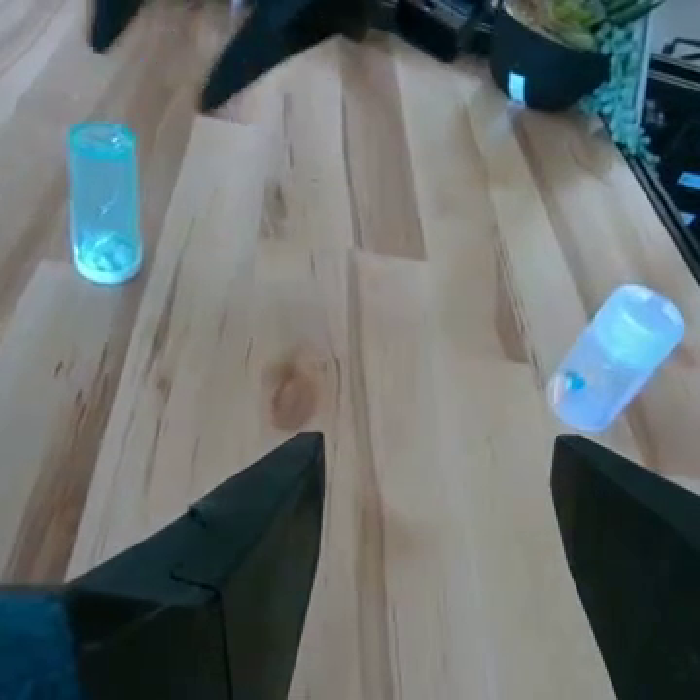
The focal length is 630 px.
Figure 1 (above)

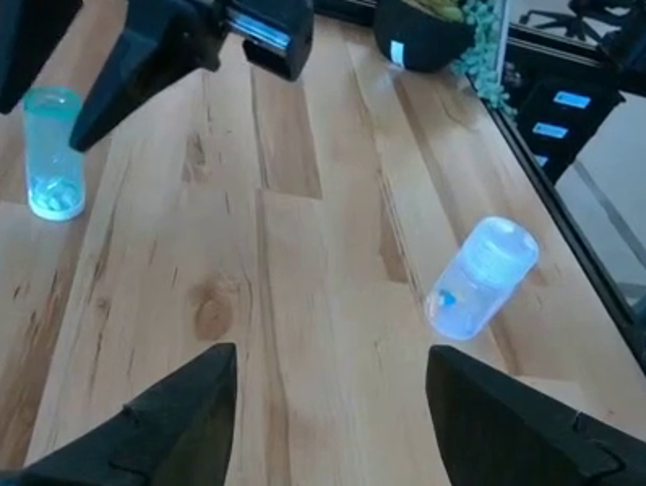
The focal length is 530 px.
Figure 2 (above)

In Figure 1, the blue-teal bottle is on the left.
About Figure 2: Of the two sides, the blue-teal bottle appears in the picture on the right.
